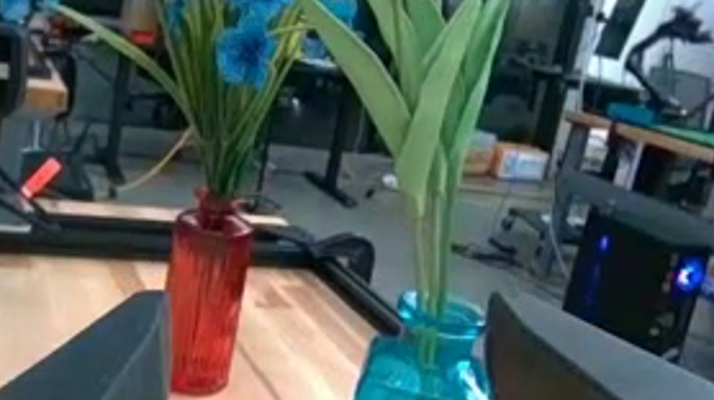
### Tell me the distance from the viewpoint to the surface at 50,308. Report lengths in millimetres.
621

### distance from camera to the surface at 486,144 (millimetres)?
5976

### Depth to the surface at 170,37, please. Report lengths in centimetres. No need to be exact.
48

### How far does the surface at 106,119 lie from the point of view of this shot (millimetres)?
4670

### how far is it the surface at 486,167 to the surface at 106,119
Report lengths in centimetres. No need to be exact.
270

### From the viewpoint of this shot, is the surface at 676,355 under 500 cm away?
yes

